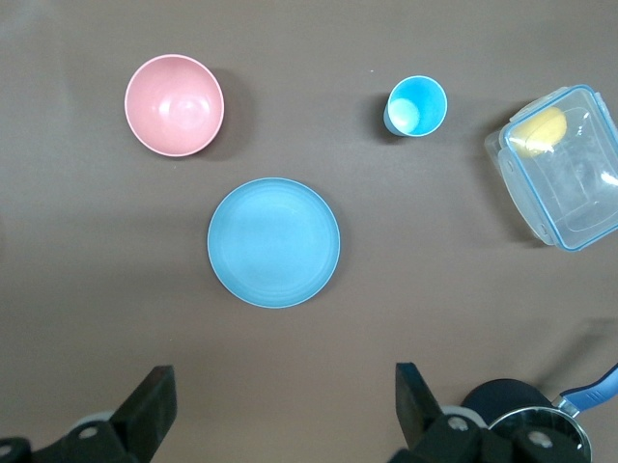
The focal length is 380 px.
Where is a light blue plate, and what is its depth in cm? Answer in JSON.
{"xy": [273, 243], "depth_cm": 58.2}
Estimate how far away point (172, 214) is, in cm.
57.8
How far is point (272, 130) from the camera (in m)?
0.56
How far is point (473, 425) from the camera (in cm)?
10.3
